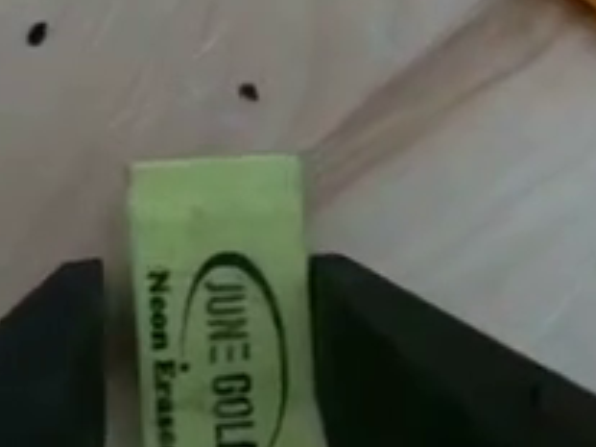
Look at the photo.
| spatial distance the surface at 413,4 to the yellow eraser seen at 223,376 (cm) | 5 |
| true distance the surface at 401,180 to the surface at 249,154 (cm) | 2 |
| viewer distance to the yellow eraser seen at 223,376 (cm) | 10 |
